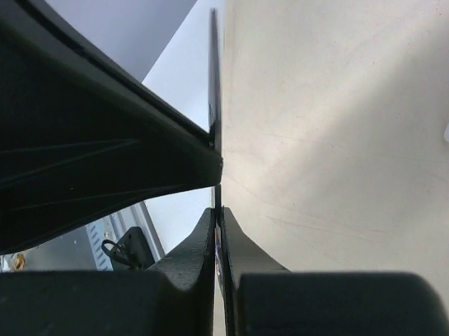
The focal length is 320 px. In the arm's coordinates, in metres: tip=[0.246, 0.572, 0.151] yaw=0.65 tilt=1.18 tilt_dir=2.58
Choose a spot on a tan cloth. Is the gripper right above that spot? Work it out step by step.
Tan cloth: at (346, 72)
Going straight down, the gripper lands at: (218, 217)
Offset right in the picture ≈ 0.026 m
Offset up in the picture ≈ 0.113 m
Picture right, in the arm's axes = (cos(yaw), sin(yaw)) = (cos(0.65), sin(0.65)) = (0.796, 0.605)
Picture up, in the arm's axes = (-sin(yaw), cos(yaw)) = (-0.605, 0.796)
Move = offset right × picture right + offset up × picture up = 0.026 × (0.796, 0.605) + 0.113 × (-0.605, 0.796) = (-0.048, 0.106) m
Goal = tip + move = (0.246, 0.572) + (-0.048, 0.106) = (0.198, 0.678) m
Distance to move = √((-0.048)² + 0.106²) = 0.116 m
Lined up (within 0.02 m)? 0.116 ≥ 0.02, so no
